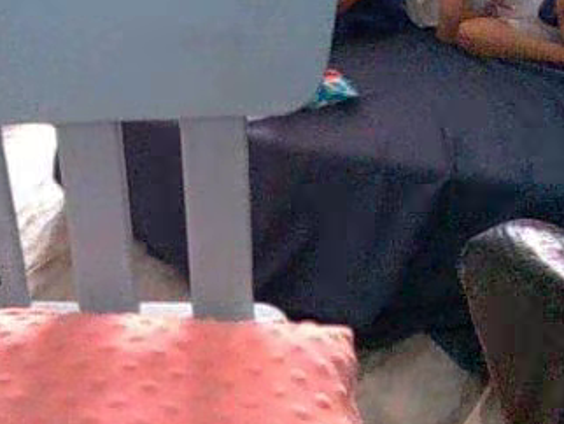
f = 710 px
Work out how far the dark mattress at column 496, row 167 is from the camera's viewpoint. 81.7 centimetres
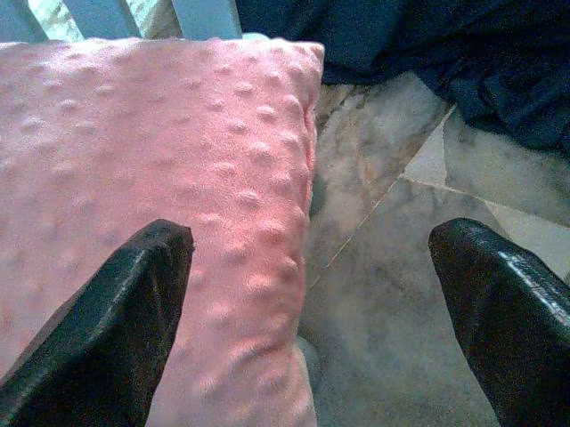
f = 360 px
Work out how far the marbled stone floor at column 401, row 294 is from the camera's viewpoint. 47.7 centimetres
